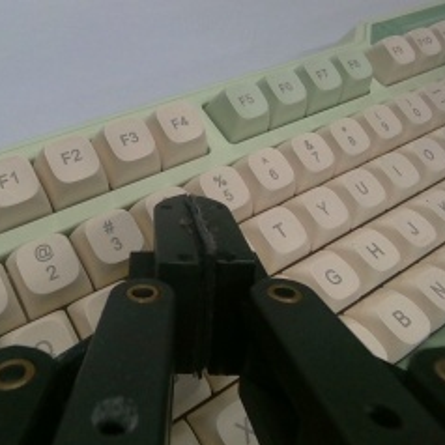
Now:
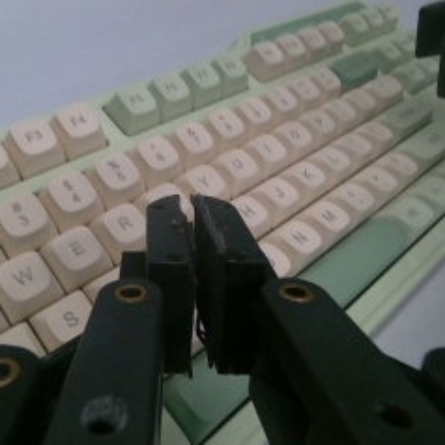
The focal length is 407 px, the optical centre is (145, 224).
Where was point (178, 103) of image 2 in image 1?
[292, 107]
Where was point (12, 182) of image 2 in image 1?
[100, 191]
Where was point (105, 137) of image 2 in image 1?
[207, 143]
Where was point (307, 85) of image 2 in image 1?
[444, 92]
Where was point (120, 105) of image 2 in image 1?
[227, 106]
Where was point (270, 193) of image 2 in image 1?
[401, 229]
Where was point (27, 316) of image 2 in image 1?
hidden
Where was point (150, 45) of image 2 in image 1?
[243, 30]
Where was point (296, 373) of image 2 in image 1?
on the gripper
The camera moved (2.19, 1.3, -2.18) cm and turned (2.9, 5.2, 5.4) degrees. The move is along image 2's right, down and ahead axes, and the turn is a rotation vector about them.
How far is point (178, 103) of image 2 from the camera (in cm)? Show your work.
Match in image 1: (292, 107)
Lens distortion: small
With the camera's turn undone = (292, 107) rotated by (-2.9, -5.2, -5.4) degrees = (240, 121)
Shift in x = 240 - 178 = 62 px
Pixels from centre = 240 - 145 = 95 px
Depth = (focal length * move right - pixels from centre * move ahead) / shift = (407 * 2.19 - 95 * (-2.18)) / 62 = (891.33 - (-207.1)) / 62 = 1098.43 / 62 = 17.7 cm
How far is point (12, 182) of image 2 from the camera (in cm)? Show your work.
Match in image 1: (100, 191)
Lens distortion: small
With the camera's turn undone = (100, 191) rotated by (-2.9, -5.2, -5.4) degrees = (60, 218)
Shift in x = 60 - 12 = 48 px
Pixels from centre = 60 - 145 = -85 px
Depth = (focal length * move right - pixels from centre * move ahead) / shift = (407 * 2.19 - (-85) * (-2.18)) / 48 = (891.33 - 185.3) / 48 = 706.03 / 48 = 14.7 cm
